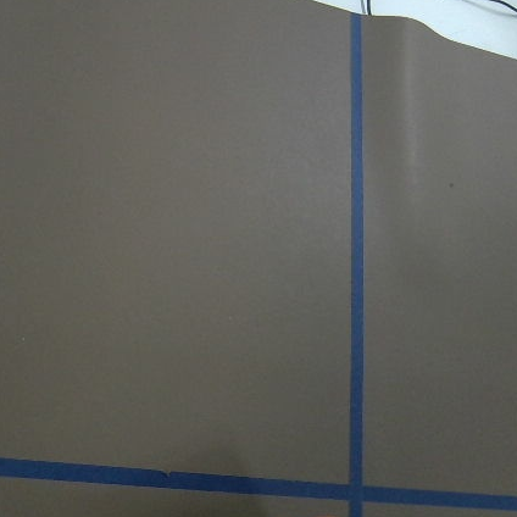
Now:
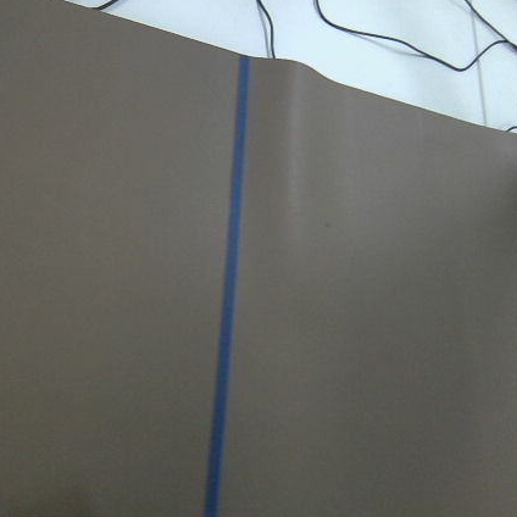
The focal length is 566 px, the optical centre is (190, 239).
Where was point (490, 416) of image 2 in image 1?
out of view
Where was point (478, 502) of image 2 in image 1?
out of view
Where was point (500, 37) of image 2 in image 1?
out of view
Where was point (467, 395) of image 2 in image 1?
out of view
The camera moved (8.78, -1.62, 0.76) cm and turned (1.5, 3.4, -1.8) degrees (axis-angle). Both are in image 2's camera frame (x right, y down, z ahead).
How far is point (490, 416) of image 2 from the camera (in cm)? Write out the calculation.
In image 1: out of view, so can't triangulate
Depth ≈ 53.4 cm
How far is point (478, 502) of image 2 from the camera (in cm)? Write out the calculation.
In image 1: out of view, so can't triangulate
Depth ≈ 50.1 cm
